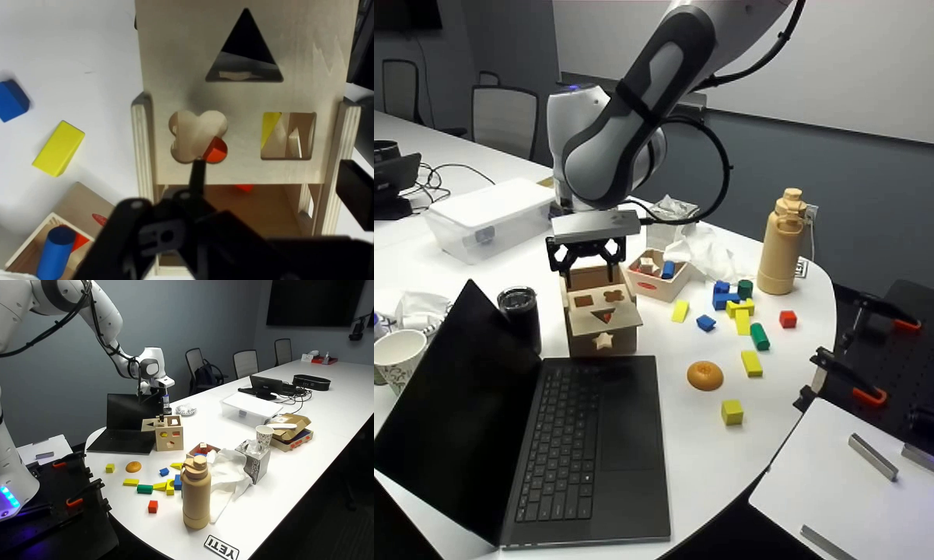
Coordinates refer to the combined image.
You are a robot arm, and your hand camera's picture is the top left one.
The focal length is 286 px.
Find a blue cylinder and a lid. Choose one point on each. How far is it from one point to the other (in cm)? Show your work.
Blue cylinder: at (56, 252), depth ≈ 32.4 cm
Lid: at (239, 97), depth ≈ 18.3 cm
Difference in the image plane ≈ 25.0 cm
Depth difference = 32.4 - 18.3 = 14.1 cm
Total distance = √(difference in the image plane² + depth difference²) = √(25.0² + 14.1²) = 28.7 cm
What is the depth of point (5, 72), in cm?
30.1
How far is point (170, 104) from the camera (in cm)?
18.3
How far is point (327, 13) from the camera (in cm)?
16.4
